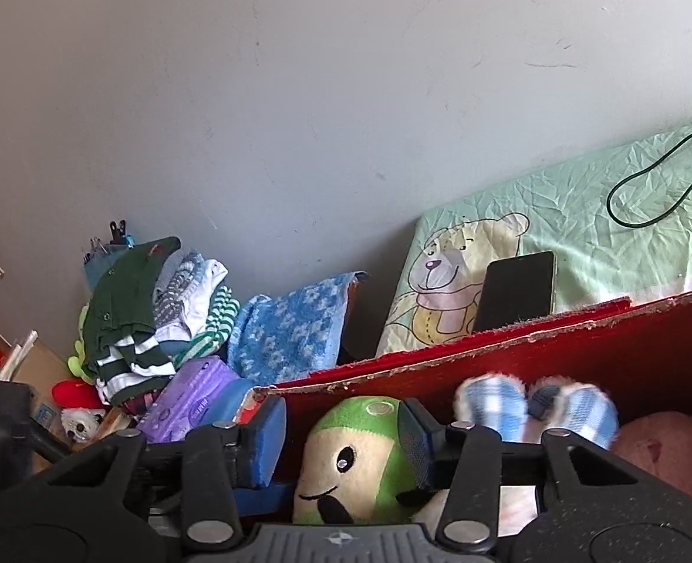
How far does the spot at (289, 377) sit from the blue-checked plush @ (533, 404)?
15 in

Distance of the blue-checked plush @ (533, 404) from the lens?
Depth: 7 in.

How far is the spot at (83, 289) away from the spot at (137, 401)?
I'd say 26 in.

Check if the pink plush @ (675, 451) is closer to camera than the spot at (83, 289).
Yes

